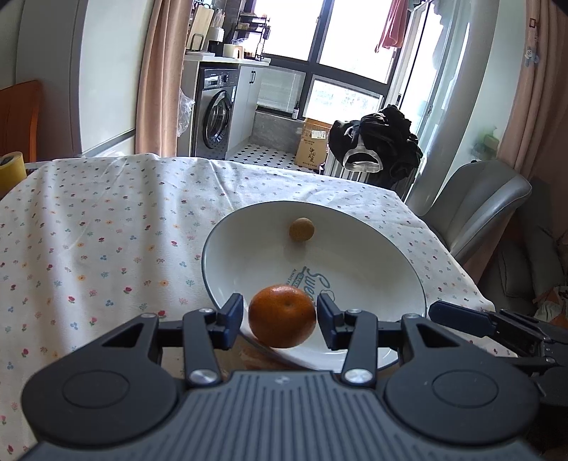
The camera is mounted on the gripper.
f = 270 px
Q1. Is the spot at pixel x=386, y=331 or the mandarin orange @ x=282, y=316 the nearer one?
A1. the spot at pixel x=386, y=331

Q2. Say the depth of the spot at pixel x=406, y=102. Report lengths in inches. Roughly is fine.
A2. 66 inches

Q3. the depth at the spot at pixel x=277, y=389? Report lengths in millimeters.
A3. 55 millimeters

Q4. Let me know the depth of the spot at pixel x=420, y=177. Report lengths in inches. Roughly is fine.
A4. 46 inches

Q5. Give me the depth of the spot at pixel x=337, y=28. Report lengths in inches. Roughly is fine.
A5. 77 inches

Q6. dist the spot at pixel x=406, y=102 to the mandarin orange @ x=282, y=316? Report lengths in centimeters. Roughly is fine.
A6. 213 centimeters

